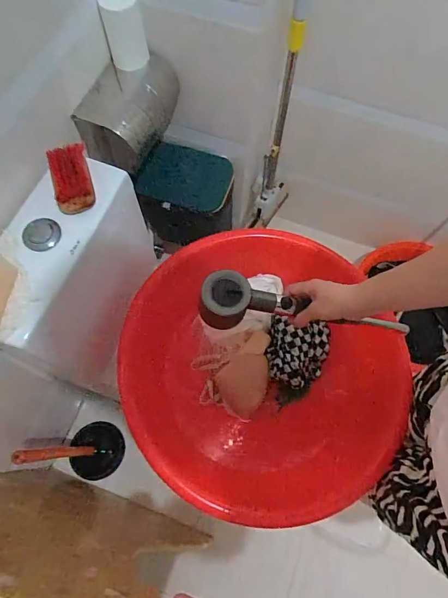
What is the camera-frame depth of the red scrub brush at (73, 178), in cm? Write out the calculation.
Edge pixels: (63, 146), (79, 213)
Actual size parallel to the image plane ~ 11.2 cm
Size in pixels = sqrt((79 - 63)**2 + (213 - 146)**2) = 69 px
Focal length ~ 370 px
Depth = focal length * actual size / size in pixels = 370 * 11.2 / 69 = 60.1 cm
